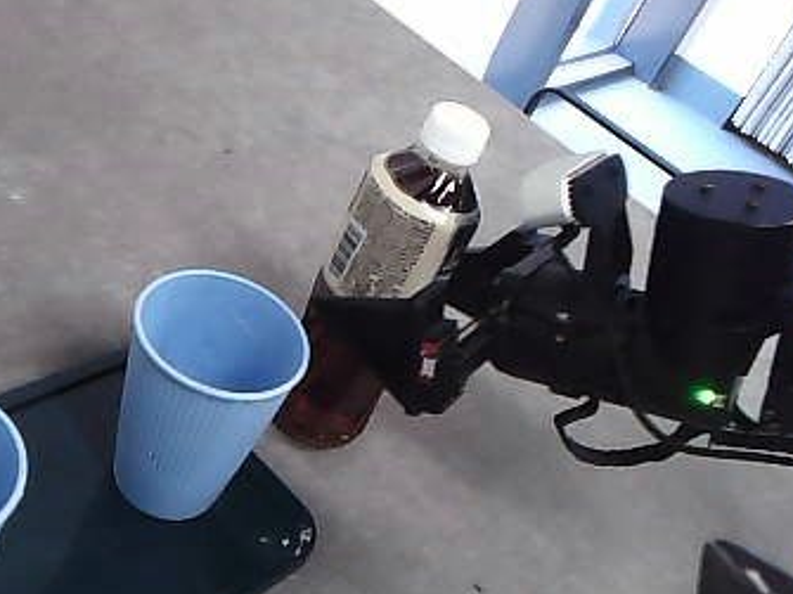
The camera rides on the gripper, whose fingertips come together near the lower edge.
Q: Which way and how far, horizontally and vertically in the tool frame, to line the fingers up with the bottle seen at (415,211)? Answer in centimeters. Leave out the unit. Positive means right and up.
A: (5.1, -6.3)
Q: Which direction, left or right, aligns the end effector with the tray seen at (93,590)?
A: left
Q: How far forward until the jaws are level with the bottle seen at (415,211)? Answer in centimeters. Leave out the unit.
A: 40.7
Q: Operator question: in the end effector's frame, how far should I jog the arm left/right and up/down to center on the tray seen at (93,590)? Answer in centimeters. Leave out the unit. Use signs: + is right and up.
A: (-10.1, -21.9)
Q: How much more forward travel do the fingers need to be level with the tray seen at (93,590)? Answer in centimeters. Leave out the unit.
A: 31.7
